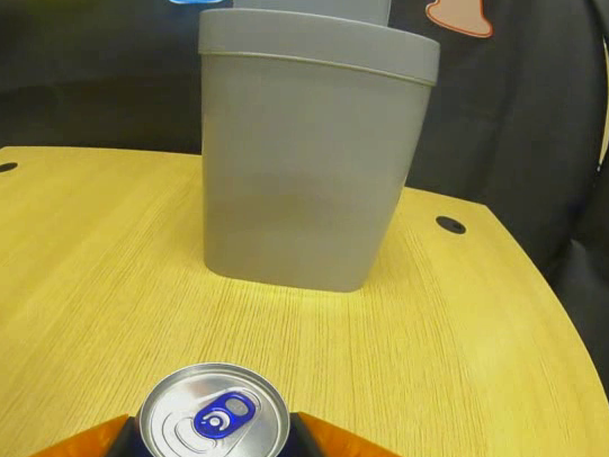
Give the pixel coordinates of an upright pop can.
[213, 433]
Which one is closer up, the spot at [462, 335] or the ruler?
No ruler visible
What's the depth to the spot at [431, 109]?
0.672 metres
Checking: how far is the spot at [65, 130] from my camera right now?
0.650 metres
